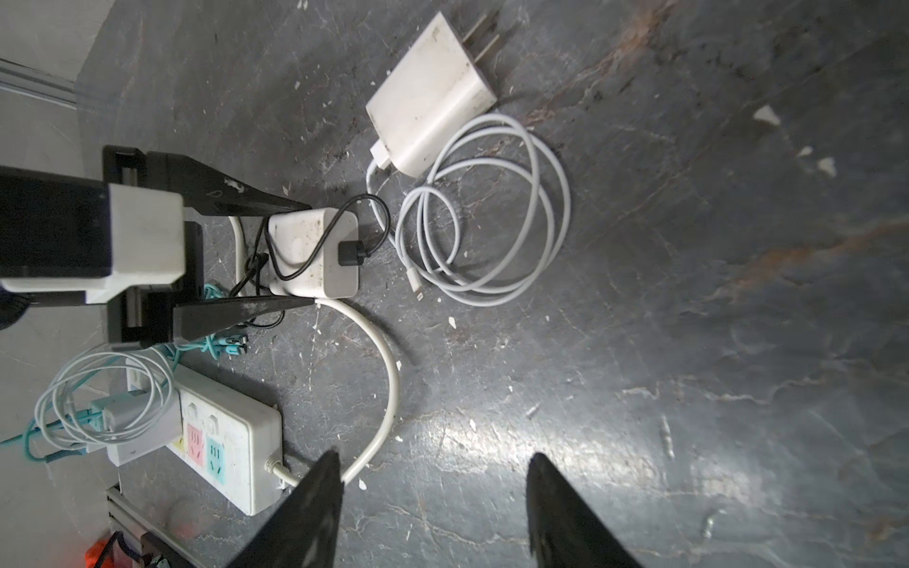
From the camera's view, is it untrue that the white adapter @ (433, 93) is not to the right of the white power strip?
yes
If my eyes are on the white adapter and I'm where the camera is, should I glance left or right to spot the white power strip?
left
